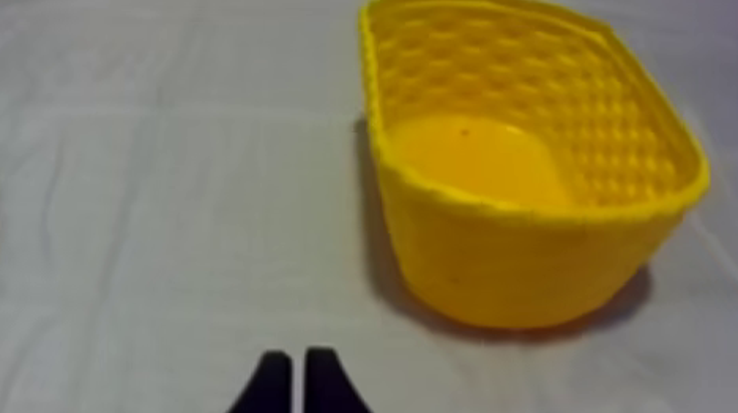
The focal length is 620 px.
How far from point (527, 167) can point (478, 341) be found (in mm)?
154

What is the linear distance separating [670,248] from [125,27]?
49.0 cm

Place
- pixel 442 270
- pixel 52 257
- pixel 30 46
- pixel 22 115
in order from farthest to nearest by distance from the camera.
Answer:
pixel 30 46 → pixel 22 115 → pixel 52 257 → pixel 442 270

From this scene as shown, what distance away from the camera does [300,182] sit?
389mm

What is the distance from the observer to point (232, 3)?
1.843 feet

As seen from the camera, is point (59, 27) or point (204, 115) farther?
point (59, 27)

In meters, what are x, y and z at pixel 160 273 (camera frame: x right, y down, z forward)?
(-0.115, 0.037, 0.323)

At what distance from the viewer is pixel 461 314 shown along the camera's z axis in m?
0.30

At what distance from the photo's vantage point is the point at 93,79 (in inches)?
17.85

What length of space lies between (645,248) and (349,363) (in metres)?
0.16

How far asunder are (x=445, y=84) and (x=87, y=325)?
28.8cm

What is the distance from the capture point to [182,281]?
0.32 m

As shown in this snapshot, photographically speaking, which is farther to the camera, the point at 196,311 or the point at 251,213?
the point at 251,213

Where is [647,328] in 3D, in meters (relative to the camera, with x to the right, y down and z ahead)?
(0.165, 0.070, 0.330)

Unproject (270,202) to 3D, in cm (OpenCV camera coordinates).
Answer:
(-6.0, -0.2, 37.2)

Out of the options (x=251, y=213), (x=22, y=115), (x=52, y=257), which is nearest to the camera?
(x=52, y=257)

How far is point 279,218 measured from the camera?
36.4 cm

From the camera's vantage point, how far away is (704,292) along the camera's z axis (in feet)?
1.16

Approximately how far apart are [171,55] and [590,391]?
0.41m

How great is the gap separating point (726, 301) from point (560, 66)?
198 mm

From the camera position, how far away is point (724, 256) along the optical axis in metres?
0.38

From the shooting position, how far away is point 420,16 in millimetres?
393

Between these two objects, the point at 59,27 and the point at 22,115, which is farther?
the point at 59,27
